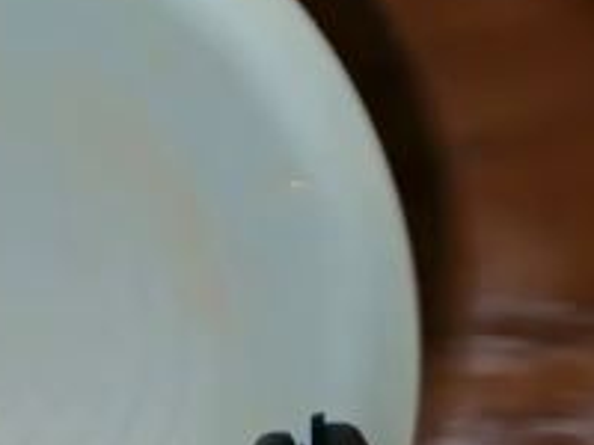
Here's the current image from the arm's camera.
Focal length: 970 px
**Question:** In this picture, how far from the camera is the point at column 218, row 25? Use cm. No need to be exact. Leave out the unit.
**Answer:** 17

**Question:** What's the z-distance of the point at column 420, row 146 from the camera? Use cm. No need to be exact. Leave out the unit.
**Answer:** 17

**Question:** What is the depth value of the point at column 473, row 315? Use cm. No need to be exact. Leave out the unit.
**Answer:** 18

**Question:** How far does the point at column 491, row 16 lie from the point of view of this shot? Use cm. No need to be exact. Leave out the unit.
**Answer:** 17

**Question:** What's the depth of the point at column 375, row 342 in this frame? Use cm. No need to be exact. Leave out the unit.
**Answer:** 18

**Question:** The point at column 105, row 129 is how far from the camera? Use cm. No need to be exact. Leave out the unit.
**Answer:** 18

